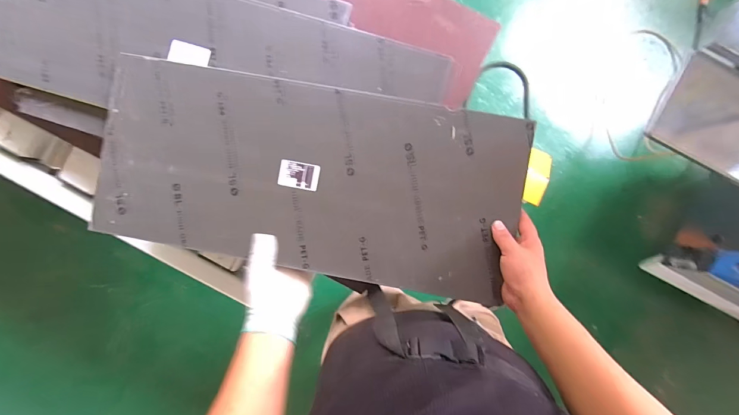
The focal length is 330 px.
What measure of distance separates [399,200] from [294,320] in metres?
0.25

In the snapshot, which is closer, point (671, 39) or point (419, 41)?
point (419, 41)

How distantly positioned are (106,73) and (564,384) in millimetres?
831

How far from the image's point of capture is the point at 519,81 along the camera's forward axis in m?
1.34

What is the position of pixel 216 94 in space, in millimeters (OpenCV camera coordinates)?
(-248, -184, 541)

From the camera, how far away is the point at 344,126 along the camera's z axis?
535 millimetres

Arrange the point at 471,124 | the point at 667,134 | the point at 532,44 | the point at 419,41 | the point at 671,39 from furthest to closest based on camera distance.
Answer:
the point at 532,44, the point at 671,39, the point at 667,134, the point at 419,41, the point at 471,124

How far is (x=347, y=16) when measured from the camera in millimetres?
586

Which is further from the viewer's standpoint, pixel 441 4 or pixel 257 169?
pixel 441 4

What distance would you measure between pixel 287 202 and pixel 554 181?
4.416 feet

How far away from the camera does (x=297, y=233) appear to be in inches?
21.05

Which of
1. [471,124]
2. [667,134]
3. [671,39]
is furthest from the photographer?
[671,39]

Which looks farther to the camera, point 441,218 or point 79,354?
point 79,354

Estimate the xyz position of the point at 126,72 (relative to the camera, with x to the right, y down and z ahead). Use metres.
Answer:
(-0.399, -0.221, 0.548)

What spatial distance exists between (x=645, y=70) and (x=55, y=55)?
6.871 ft

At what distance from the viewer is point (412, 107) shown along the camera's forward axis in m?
0.52

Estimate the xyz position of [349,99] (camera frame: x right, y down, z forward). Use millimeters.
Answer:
(-32, -172, 531)

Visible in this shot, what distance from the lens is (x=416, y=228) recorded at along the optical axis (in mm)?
528

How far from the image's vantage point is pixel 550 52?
6.105 ft

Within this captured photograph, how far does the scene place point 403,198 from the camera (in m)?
0.53

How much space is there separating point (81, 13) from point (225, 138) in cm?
33.5

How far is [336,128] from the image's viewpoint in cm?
53.5

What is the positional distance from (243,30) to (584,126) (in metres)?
1.48
